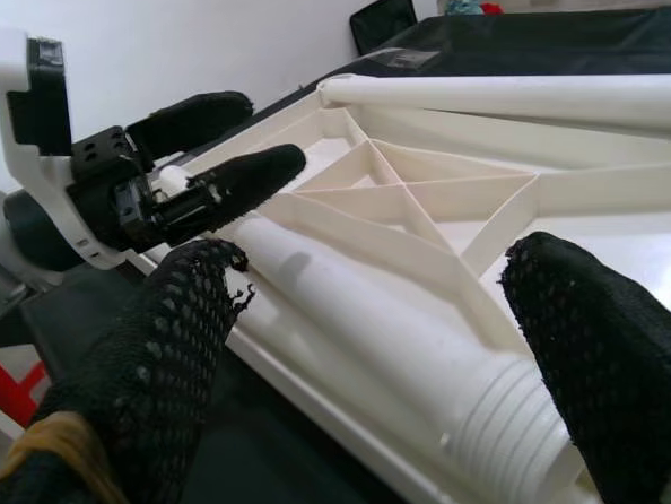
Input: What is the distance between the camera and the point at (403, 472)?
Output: 19.0cm
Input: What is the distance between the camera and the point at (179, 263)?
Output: 8.2cm
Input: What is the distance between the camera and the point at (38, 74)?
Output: 16.8cm
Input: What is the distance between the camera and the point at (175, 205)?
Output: 20.1cm
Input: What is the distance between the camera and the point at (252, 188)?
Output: 20.5cm
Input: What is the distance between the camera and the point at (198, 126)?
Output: 26.4cm
